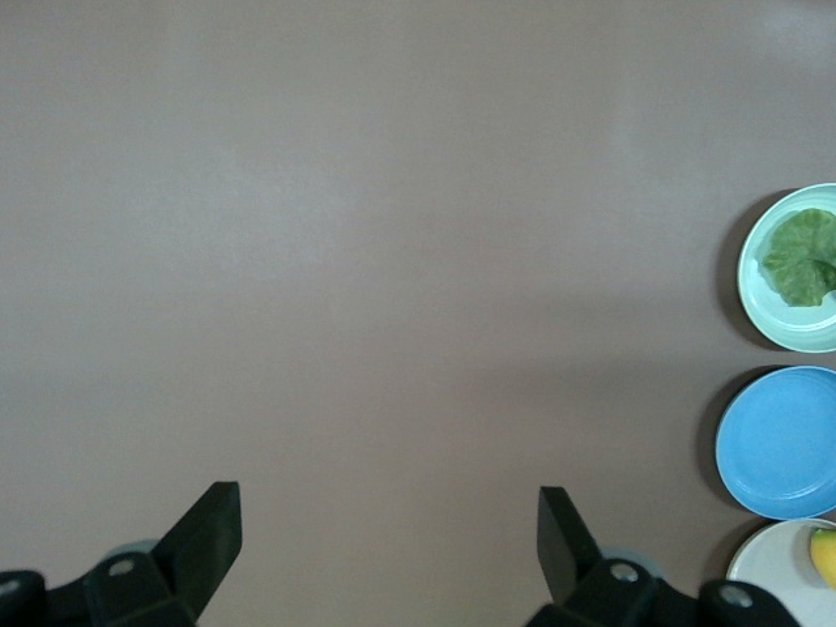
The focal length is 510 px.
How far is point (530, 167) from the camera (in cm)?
59.2
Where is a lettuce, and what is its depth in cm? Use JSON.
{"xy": [800, 256], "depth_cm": 59.6}
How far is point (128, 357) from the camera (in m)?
0.613
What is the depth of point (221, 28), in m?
0.571
